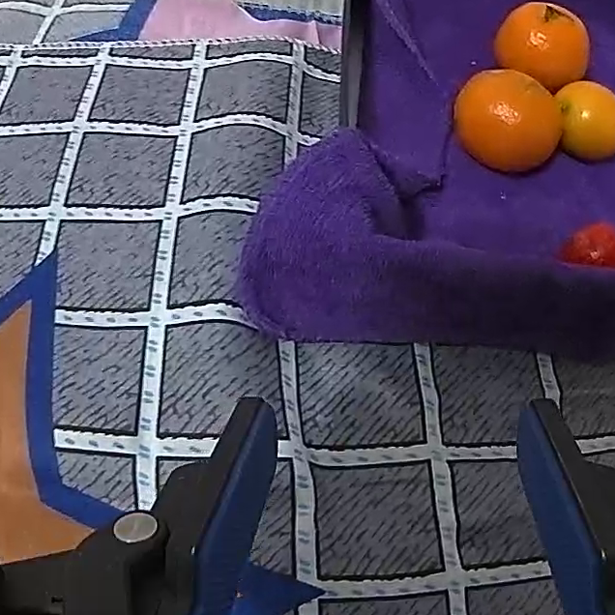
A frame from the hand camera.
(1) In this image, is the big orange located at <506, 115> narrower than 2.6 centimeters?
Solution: No
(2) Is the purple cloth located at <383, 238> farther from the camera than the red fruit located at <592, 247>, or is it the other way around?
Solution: The red fruit
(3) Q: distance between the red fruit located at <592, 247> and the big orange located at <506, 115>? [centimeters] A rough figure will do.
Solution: Roughly 6 centimeters
